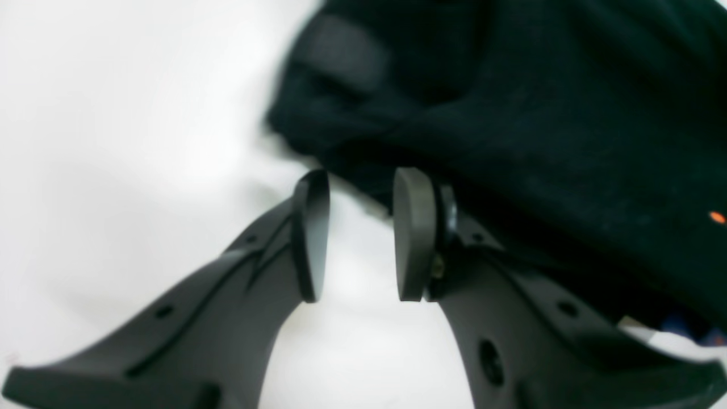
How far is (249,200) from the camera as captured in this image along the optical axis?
17.1cm

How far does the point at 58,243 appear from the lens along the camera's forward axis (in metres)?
0.203

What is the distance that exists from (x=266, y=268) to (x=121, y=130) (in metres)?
0.177

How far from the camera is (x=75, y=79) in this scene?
192 millimetres

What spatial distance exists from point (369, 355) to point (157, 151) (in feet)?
0.558

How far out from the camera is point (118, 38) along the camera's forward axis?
0.184 meters

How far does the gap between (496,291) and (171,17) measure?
222 millimetres

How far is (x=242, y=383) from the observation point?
0.072m

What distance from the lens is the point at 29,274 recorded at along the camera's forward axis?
0.209m

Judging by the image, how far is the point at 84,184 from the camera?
0.195 metres

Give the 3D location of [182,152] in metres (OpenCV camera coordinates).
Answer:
(-0.108, -0.032, 0.178)

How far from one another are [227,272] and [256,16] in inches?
6.15

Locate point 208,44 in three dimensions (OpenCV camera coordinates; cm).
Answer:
(-9.1, -9.2, 17.2)

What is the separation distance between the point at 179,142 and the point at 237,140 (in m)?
0.038

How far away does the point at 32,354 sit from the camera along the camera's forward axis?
211 millimetres

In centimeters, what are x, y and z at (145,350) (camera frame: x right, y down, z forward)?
(-3.6, 2.3, 5.0)

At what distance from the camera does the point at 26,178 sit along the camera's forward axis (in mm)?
204

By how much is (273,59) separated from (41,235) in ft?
0.661
